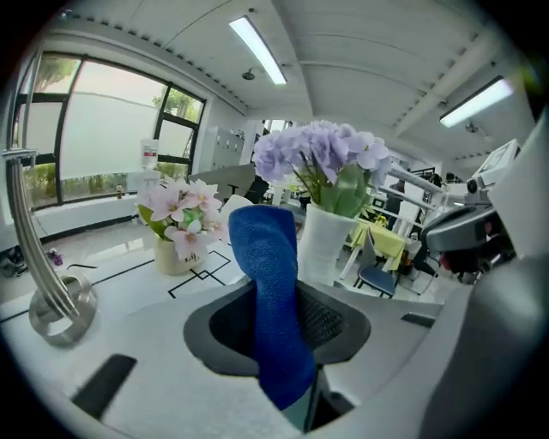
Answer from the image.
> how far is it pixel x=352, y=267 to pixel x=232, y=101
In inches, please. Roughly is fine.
176 in
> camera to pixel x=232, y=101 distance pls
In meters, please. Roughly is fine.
2.50 m
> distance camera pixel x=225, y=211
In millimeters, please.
899 mm
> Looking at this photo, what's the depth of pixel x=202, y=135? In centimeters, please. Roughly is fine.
237 cm
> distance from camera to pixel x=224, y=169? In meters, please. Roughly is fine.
2.52 m
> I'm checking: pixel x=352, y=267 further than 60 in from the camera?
Yes
